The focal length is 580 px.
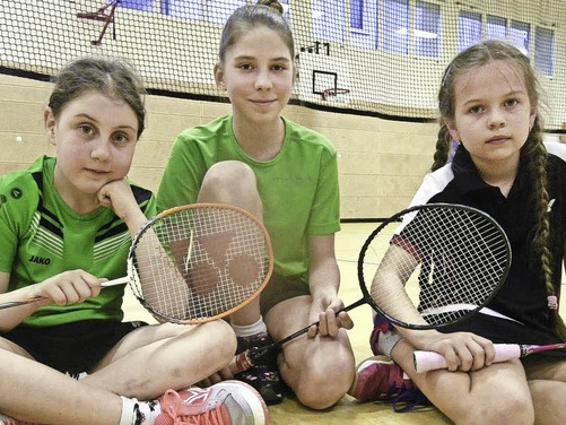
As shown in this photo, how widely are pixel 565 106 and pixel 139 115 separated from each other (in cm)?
981

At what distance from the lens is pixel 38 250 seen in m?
1.41

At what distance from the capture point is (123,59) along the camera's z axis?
1676mm

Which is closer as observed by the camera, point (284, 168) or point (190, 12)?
point (284, 168)

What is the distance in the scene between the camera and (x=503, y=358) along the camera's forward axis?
4.38 ft

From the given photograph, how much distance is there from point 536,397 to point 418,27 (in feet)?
25.1

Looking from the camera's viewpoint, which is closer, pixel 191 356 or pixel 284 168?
pixel 191 356

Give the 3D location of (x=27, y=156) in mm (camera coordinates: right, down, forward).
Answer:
(-3072, -673, 6839)

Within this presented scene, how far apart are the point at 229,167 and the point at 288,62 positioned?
0.42 m

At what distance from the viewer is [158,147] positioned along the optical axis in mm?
7480

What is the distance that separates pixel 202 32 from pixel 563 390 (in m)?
6.01

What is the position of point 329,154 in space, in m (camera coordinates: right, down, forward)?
(0.15, -0.19, 1.85)

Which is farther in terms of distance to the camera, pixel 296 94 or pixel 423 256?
pixel 296 94

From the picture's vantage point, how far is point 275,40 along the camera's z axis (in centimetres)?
171

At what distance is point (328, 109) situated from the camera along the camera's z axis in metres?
7.37

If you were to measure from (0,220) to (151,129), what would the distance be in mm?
6229

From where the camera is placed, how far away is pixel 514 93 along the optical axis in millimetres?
1491

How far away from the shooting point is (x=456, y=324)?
1508 mm

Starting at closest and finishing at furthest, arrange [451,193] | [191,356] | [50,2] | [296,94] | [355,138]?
[191,356], [451,193], [50,2], [296,94], [355,138]

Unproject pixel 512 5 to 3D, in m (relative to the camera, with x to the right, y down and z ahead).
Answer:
(3.43, -3.10, 8.80)

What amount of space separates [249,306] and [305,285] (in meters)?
0.29

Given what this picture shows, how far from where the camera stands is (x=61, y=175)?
147 centimetres

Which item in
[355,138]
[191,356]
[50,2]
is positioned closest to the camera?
[191,356]
